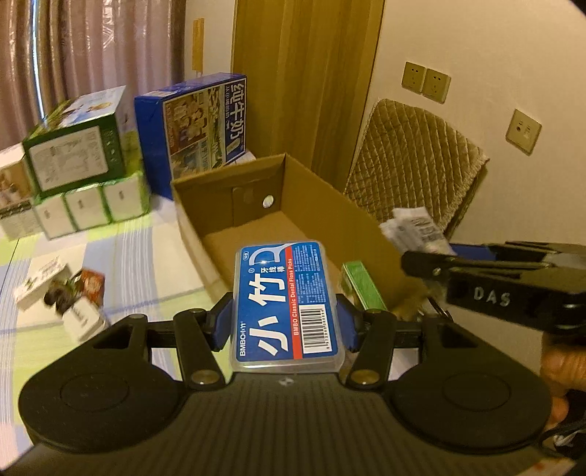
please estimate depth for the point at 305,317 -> 5.0 inches.
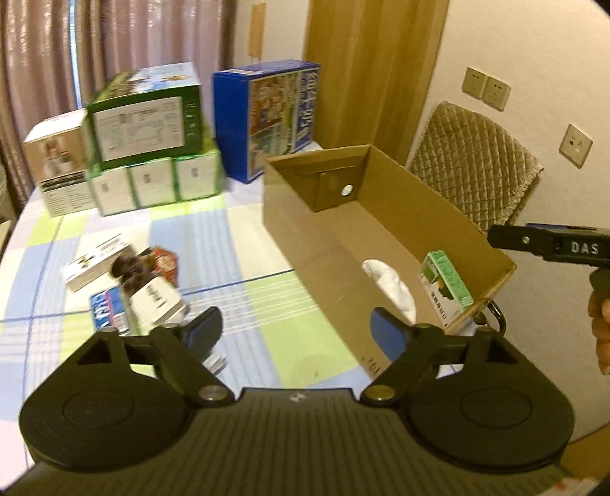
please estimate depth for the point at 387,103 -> 32.7 inches.
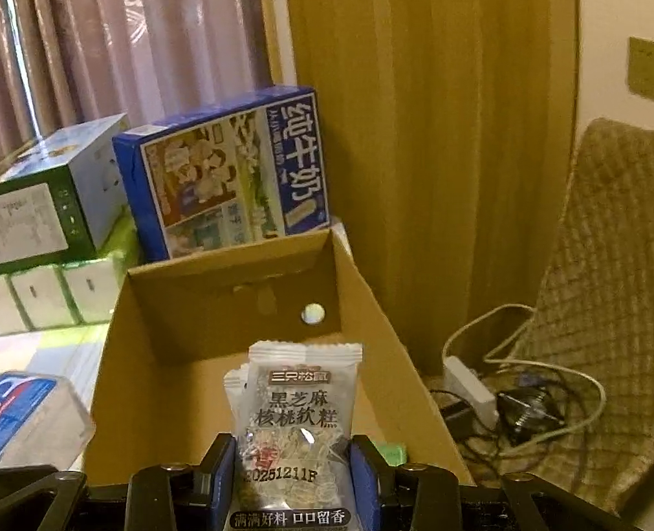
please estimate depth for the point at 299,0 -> 25.8 inches.
